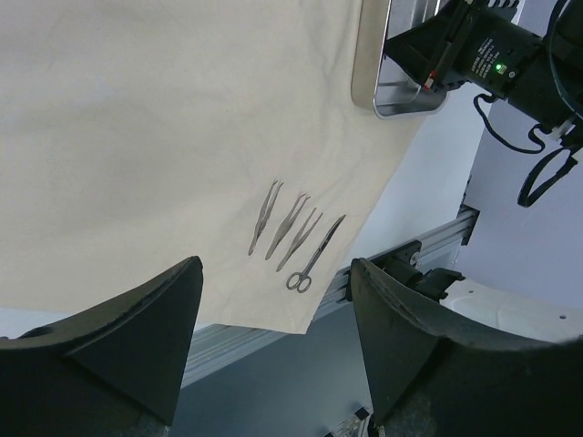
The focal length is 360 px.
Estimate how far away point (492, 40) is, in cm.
31.9
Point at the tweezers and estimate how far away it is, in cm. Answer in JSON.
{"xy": [298, 240], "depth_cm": 49.4}
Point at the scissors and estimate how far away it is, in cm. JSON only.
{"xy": [301, 281], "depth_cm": 53.6}
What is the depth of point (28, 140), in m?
0.264
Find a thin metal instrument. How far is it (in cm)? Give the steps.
Position in the image: (288, 222)
Endpoints: (265, 258), (306, 194)
Size in pixels = sqrt((306 - 265)^2 + (258 - 194)^2) = 76 px
Actual size: about 9.8 cm
Distance = focal length * actual size / size in pixels = 360 * 9.8 / 76 = 46.4 cm
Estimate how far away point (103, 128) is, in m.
0.291
